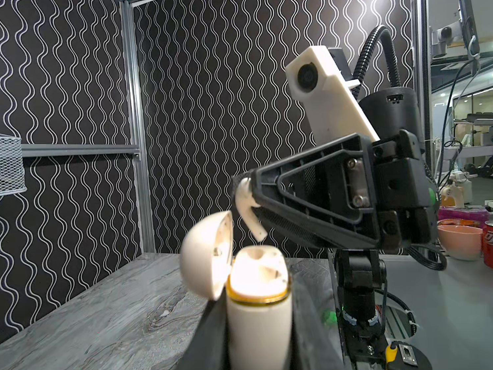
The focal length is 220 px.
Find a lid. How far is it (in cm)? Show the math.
Location: (207, 243)
Edges: (180, 254), (231, 255)
Apparent span = √((231 - 180)² + (255 - 254)²) = 51 px
Real span ≈ 1.9 cm
Distance = focal length × real span / apparent span = 220 × 1.9 / 51 = 8.2 cm
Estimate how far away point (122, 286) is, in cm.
66.1
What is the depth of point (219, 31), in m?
0.801
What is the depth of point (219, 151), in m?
0.845
